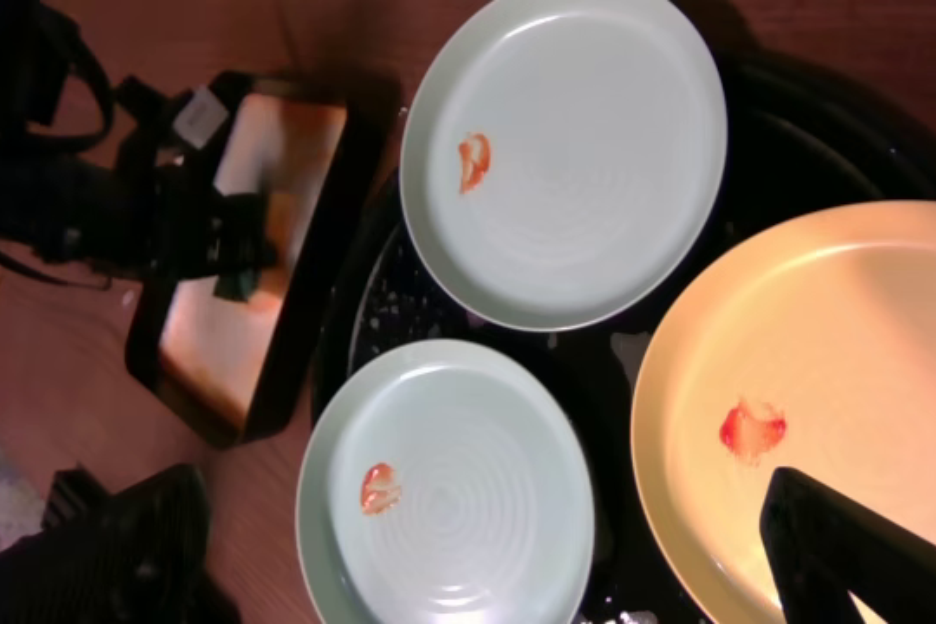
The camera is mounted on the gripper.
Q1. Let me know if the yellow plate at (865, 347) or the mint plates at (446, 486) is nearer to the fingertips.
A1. the yellow plate

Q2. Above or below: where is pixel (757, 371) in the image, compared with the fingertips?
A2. above

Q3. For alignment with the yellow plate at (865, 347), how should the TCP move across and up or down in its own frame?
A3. 15.4 cm to the right, 3.5 cm down

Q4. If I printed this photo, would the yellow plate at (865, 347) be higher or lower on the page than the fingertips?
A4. higher

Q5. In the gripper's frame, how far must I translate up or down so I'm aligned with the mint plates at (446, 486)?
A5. 15.6 cm down

